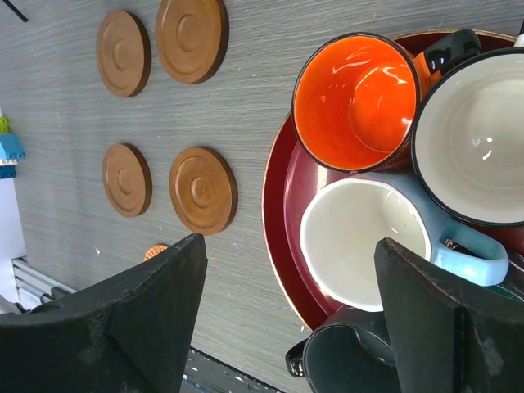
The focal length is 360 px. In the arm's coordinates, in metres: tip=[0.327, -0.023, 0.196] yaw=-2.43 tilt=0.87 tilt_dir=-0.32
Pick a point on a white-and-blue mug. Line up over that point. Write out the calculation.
White-and-blue mug: at (374, 206)
Going straight down, the gripper lands at: (405, 192)
Offset right in the image ≈ -0.014 m
Offset up in the image ≈ -0.008 m
Image right, in the arm's axes = (cos(yaw), sin(yaw)) = (cos(-2.43), sin(-2.43)) = (-0.757, -0.653)
Image up, in the arm's axes = (-sin(yaw), cos(yaw)) = (0.653, -0.757)
Move = offset right · image right + offset up · image up = -0.014 · (-0.757, -0.653) + (-0.008) · (0.653, -0.757) = (0.005, 0.015) m
Goal = tip + move = (0.327, -0.023) + (0.005, 0.015) = (0.332, -0.008) m
Distance to move = √(0.005² + 0.015²) = 0.016 m
Lined up before the move (within 0.02 m)? 0.016 < 0.02, so yes
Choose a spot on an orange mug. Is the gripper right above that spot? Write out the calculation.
Orange mug: at (365, 83)
Going straight down, the gripper lands at: (405, 192)
Offset right in the image ≈ -0.032 m
Offset up in the image ≈ 0.091 m
Image right, in the arm's axes = (cos(yaw), sin(yaw)) = (cos(-2.43), sin(-2.43)) = (-0.757, -0.653)
Image up, in the arm's axes = (-sin(yaw), cos(yaw)) = (0.653, -0.757)
Move = offset right · image right + offset up · image up = -0.032 · (-0.757, -0.653) + 0.091 · (0.653, -0.757) = (0.084, -0.048) m
Goal = tip + move = (0.327, -0.023) + (0.084, -0.048) = (0.411, -0.071) m
Distance to move = √(0.084² + (-0.048)²) = 0.097 m
Lined up (within 0.02 m)? 0.097 ≥ 0.02, so no
